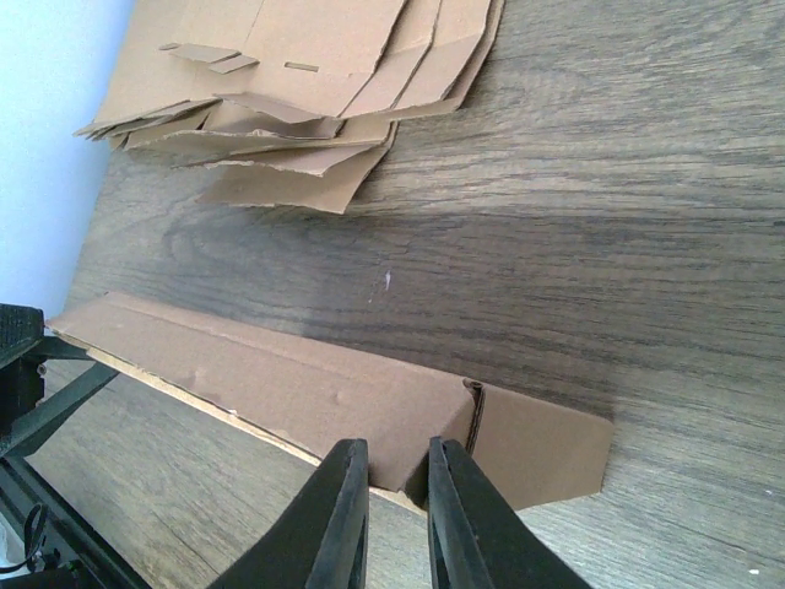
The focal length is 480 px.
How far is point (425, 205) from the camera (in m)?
0.29
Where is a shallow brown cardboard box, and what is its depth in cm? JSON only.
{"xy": [309, 393], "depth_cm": 11.8}
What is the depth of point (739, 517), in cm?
17.3
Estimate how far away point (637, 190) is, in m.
0.22
